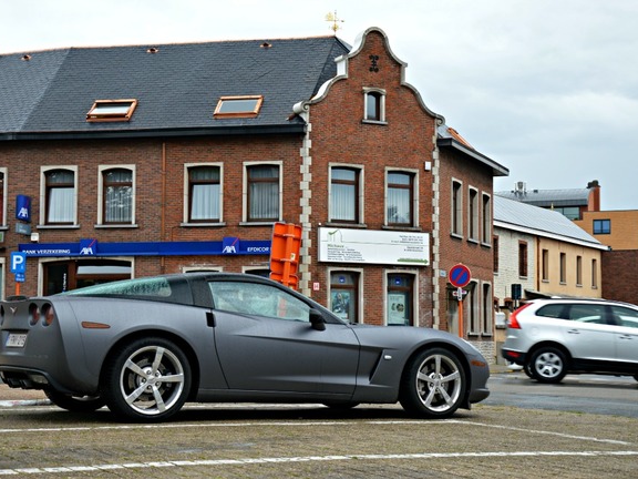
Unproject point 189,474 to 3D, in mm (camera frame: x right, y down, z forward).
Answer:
(-669, 1214, 5884)

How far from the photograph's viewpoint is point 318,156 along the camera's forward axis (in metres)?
35.3

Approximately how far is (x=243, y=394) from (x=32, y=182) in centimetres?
2873

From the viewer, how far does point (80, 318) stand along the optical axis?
29.1 feet

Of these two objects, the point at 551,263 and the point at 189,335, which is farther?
the point at 551,263

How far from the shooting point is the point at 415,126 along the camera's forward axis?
36.7 meters

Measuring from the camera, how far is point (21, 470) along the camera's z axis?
586 cm

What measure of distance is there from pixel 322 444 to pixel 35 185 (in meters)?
30.6

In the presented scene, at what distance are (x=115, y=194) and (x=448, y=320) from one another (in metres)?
11.6

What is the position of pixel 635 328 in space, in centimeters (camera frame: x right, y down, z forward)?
(600, 169, 2162)

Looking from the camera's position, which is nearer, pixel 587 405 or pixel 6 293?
pixel 587 405

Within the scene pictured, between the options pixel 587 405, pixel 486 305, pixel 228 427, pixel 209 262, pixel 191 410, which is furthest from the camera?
pixel 486 305

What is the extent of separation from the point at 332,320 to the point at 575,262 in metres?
59.1

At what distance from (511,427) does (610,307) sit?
13.1 metres

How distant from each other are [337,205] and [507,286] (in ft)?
68.9

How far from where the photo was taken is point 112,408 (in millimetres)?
8844

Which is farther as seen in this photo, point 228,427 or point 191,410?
point 191,410

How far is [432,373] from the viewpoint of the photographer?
33.7ft

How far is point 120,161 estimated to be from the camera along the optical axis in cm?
3619

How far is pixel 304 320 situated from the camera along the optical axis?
32.4ft

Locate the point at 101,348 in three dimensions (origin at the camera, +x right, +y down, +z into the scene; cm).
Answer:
(-170, 85, 885)

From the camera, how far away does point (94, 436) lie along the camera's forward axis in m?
7.75

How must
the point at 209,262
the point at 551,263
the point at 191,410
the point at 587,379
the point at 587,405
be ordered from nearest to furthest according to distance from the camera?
the point at 191,410, the point at 587,405, the point at 587,379, the point at 209,262, the point at 551,263
